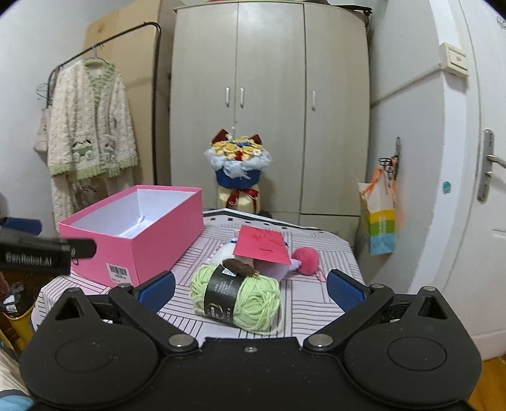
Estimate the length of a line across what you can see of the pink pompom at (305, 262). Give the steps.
True size: about 5.6 cm
Opposite edges: (305, 247), (305, 275)
Size in the image = 275 - 247 = 28 px
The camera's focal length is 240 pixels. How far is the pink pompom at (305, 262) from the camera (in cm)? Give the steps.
Distance from the camera = focal length * true size / size in the image = 240 * 5.6 / 28 = 48.0 cm
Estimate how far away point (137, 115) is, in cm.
123.2
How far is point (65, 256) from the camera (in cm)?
12.7
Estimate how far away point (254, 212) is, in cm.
106.5
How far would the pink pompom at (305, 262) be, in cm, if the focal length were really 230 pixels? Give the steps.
Distance from the camera = focal length * true size / size in the image = 230 * 5.6 / 28 = 46.0 cm
